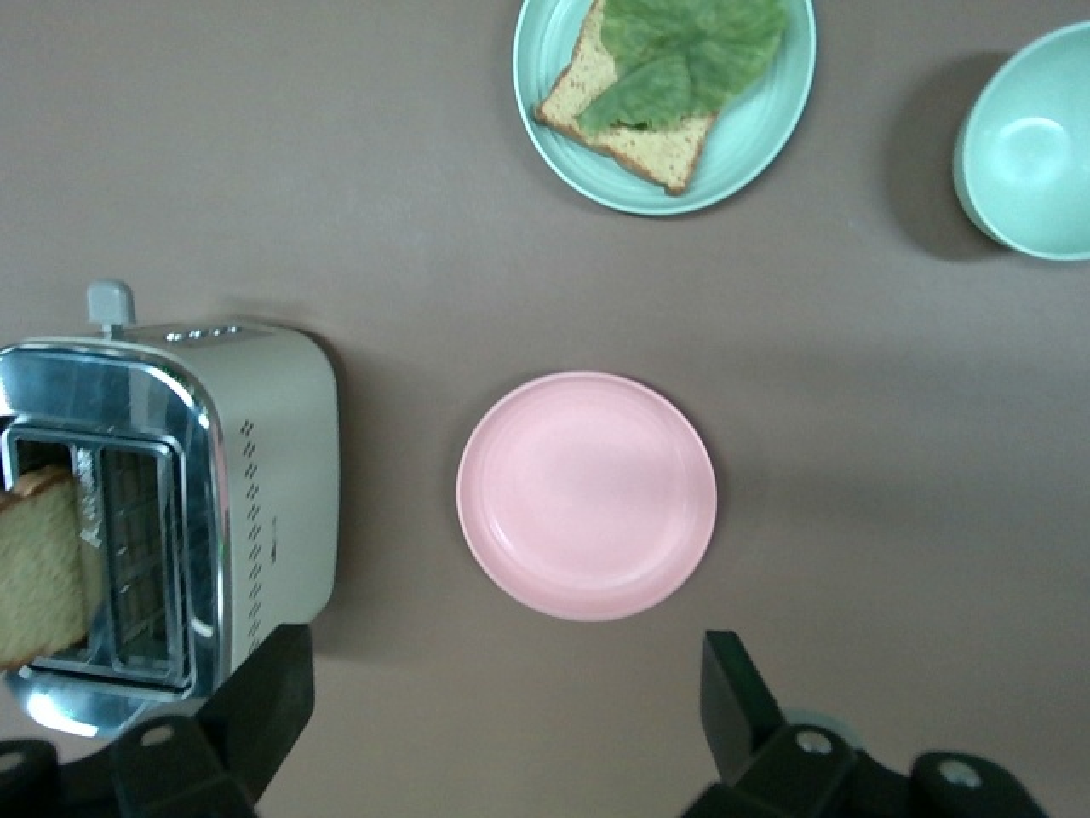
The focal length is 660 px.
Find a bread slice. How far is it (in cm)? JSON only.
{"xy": [38, 571], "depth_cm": 37.4}
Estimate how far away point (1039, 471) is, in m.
0.484
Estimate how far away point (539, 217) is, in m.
0.486
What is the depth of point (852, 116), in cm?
45.0
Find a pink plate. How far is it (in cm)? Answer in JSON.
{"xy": [588, 495], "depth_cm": 52.4}
